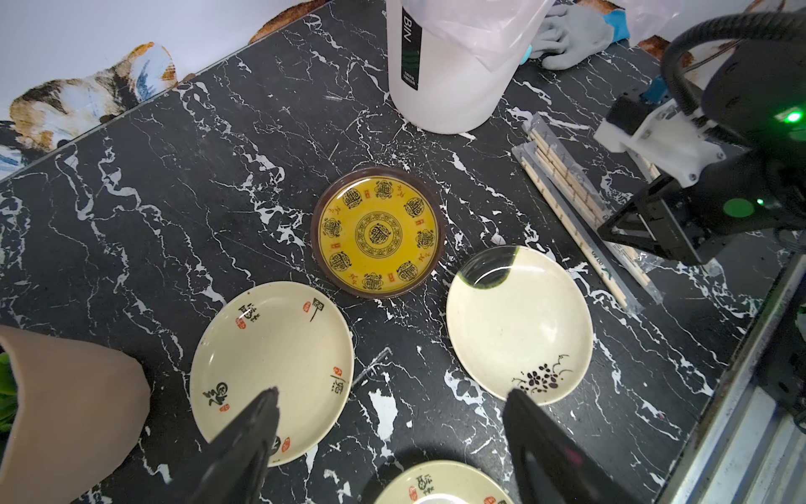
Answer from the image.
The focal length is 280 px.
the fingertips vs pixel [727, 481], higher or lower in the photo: higher
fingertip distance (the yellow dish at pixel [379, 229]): 24cm
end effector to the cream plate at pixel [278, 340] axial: 15cm
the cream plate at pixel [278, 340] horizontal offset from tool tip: left 11cm
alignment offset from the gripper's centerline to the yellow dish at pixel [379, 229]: left 2cm, down 4cm
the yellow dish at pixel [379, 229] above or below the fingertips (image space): above
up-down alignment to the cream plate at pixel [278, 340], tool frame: down 12cm
